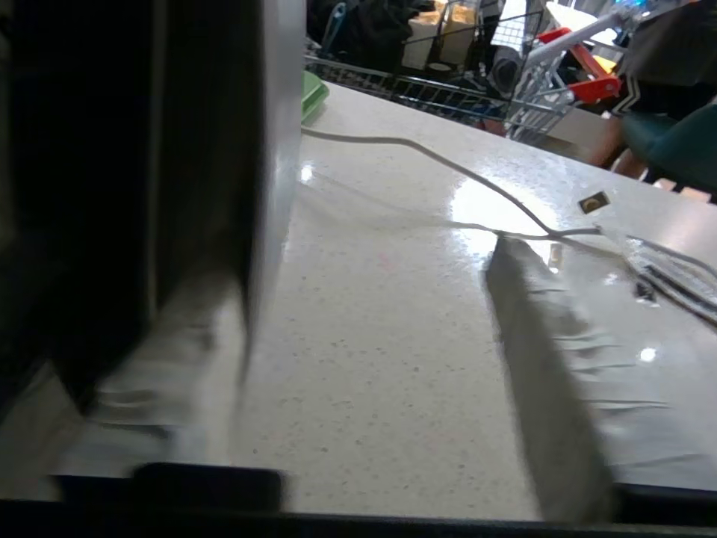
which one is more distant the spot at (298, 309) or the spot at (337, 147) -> the spot at (337, 147)
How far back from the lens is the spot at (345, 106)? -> approx. 60.7cm
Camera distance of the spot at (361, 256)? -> approx. 39.8cm
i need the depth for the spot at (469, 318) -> approx. 38.0cm
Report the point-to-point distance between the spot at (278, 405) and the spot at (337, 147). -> approx. 32.0cm
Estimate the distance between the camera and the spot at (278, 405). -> approx. 27.9cm
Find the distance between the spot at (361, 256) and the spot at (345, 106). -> approx. 28.6cm
